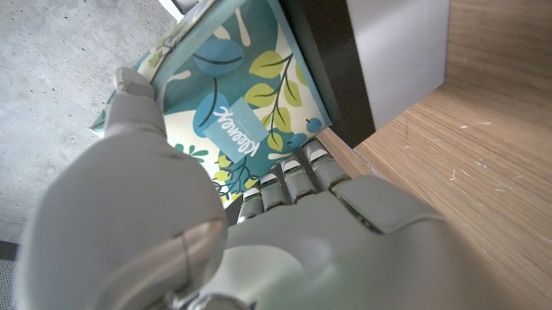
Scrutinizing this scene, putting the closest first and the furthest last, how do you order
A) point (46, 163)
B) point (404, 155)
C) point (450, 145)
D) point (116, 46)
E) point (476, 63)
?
1. point (476, 63)
2. point (450, 145)
3. point (404, 155)
4. point (116, 46)
5. point (46, 163)

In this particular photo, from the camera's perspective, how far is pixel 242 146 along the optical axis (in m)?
0.12

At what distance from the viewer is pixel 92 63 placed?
0.71 metres

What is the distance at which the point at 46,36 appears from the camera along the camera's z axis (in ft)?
2.11

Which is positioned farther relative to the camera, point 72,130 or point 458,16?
point 72,130

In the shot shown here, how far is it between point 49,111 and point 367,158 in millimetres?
1140

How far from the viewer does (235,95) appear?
0.335 ft

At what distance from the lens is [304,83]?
0.358 feet

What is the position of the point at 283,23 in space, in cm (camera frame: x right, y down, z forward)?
(0.6, -6.0, 9.2)

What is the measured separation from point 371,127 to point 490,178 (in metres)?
0.11

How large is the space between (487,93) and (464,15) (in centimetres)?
4.8

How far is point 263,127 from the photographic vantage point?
11.5 centimetres

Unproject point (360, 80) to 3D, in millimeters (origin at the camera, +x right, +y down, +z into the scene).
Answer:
(54, -44, 118)

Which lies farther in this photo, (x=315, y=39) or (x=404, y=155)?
(x=404, y=155)

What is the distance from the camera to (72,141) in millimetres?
830

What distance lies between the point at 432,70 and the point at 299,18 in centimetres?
10.6

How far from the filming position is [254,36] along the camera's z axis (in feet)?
0.30

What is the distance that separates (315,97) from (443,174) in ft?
0.64

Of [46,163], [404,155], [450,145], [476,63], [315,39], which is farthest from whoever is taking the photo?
[46,163]

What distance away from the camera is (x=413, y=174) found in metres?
0.27

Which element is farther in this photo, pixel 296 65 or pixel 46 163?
pixel 46 163

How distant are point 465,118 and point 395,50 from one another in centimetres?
8.6

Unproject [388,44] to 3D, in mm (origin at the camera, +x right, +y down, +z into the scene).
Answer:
(68, -62, 112)
